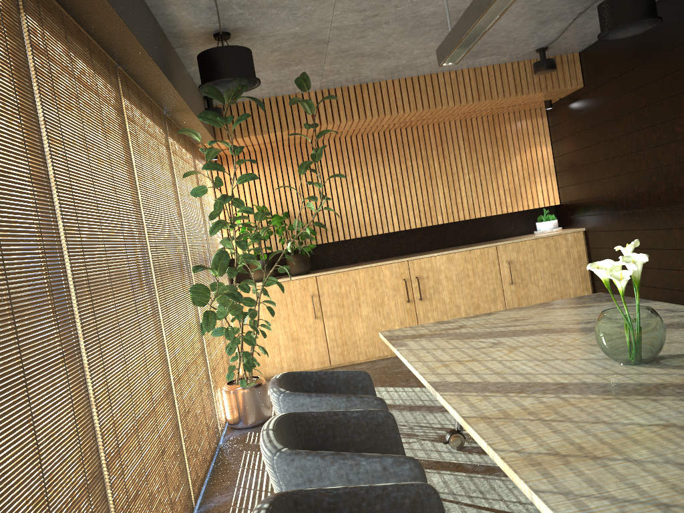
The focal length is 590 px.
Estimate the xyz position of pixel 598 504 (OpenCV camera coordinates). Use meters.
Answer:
(0.66, 0.64, 1.52)

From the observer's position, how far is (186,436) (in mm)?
4155

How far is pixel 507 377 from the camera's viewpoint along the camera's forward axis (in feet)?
9.16

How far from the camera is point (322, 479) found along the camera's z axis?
2.28 m

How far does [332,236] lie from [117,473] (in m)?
6.09

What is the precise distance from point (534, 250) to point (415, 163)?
6.68 feet

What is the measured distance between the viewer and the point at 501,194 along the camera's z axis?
8562mm

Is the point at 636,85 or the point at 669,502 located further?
the point at 636,85

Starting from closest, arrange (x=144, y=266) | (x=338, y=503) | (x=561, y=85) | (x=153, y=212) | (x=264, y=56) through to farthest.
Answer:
(x=338, y=503) → (x=144, y=266) → (x=153, y=212) → (x=264, y=56) → (x=561, y=85)

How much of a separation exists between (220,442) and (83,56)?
3624mm

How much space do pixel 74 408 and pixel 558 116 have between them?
764 cm

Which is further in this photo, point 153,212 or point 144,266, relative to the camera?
point 153,212

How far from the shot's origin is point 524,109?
27.9 feet

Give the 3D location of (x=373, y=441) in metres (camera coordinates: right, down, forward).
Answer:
(0.15, 0.90, 2.88)

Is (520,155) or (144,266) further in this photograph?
(520,155)

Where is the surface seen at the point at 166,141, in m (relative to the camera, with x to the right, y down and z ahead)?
(-1.56, -1.02, 5.26)

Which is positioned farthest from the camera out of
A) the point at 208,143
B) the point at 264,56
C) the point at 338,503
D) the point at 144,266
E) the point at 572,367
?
the point at 264,56

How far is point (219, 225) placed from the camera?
5.24m

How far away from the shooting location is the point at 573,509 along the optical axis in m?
1.51

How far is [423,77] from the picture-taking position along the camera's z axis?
7.29 m

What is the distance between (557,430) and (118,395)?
2030 mm

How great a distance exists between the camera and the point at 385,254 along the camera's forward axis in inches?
341

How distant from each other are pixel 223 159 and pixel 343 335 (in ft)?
9.63
